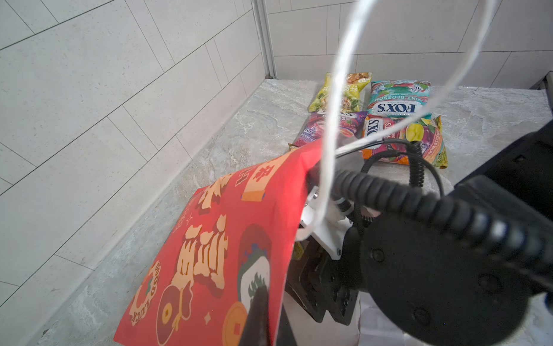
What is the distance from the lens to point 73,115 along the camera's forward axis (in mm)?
343

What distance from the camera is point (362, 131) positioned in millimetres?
484

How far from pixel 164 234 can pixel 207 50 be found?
1.567ft

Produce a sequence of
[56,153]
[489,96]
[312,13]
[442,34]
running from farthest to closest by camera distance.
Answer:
1. [312,13]
2. [442,34]
3. [489,96]
4. [56,153]

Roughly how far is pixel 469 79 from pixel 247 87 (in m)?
0.655

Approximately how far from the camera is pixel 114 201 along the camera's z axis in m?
0.422

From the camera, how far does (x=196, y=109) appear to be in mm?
573

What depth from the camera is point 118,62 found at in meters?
0.391

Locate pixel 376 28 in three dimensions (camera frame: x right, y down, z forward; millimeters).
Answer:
(280, -382, 600)

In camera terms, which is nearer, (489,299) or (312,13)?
(489,299)

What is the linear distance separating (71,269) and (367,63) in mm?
919

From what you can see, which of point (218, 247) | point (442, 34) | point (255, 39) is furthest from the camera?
point (255, 39)

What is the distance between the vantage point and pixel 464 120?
46.7cm

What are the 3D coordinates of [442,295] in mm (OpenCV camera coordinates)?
(71, 49, 87)

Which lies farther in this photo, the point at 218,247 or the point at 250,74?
the point at 250,74

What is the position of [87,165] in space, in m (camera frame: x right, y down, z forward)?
(-0.376, -0.015, 0.371)

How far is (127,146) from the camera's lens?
430 millimetres

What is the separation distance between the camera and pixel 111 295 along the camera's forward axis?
351mm

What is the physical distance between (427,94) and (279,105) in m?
0.383

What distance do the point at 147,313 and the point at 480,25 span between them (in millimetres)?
832

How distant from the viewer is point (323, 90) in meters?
0.576

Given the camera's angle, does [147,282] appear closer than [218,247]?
No

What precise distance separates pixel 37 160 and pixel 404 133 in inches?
26.87
